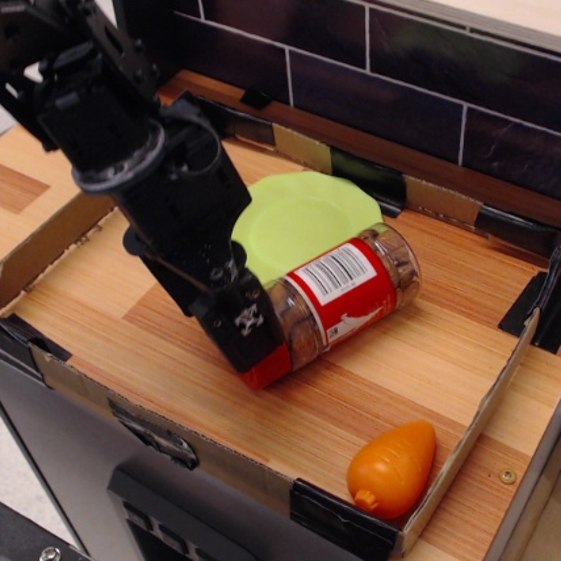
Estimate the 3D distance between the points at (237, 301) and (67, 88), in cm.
10.0
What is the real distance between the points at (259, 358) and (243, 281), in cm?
4.5
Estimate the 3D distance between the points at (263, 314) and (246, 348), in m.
0.02
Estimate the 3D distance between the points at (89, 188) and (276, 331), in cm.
10.1
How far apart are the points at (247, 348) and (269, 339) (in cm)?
1.1
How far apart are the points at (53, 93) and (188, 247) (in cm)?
8.0
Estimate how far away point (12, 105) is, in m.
0.28
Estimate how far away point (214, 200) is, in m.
0.33
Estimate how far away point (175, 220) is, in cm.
32.1
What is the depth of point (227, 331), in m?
0.32
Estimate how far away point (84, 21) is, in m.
0.27
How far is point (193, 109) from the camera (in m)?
0.32
